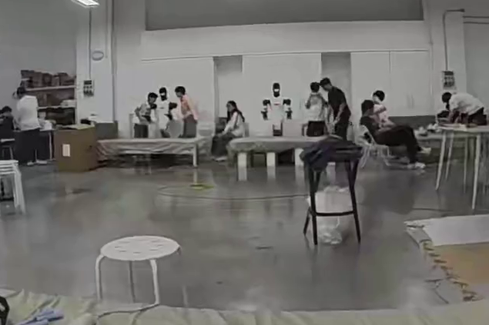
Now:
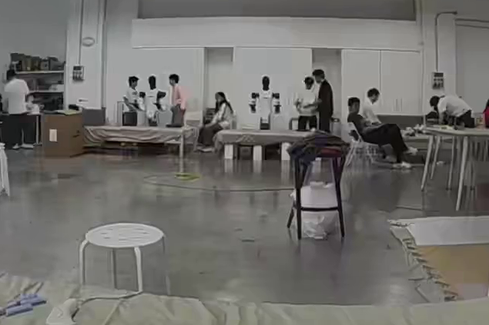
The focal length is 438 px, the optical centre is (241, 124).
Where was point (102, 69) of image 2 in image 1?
[113, 82]
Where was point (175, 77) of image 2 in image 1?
[182, 89]
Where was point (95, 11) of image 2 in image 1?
[102, 24]
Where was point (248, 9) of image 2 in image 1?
[255, 16]
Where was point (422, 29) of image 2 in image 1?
[430, 28]
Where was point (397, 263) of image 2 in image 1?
[415, 265]
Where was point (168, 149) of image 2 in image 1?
[181, 160]
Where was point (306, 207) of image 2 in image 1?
[321, 212]
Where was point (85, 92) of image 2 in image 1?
[97, 106]
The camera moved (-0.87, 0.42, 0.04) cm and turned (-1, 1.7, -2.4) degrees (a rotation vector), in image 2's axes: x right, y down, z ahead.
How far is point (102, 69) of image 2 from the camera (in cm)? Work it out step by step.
In image 1: (113, 82)
Lens distortion: too large to triangulate
Depth ≈ 903.0 cm
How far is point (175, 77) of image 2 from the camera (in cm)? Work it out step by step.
In image 1: (182, 89)
Lens distortion: small
Corrected for the turn = (182, 89) rotated by (1, -1.7, 2.4) degrees = (170, 78)
Parallax in x = 170 - 175 = -5 px, too small to triangulate
Depth ≈ 884.1 cm
